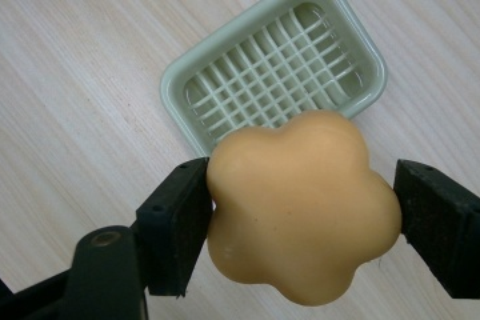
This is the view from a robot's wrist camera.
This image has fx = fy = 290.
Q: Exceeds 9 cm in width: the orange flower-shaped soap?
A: No.
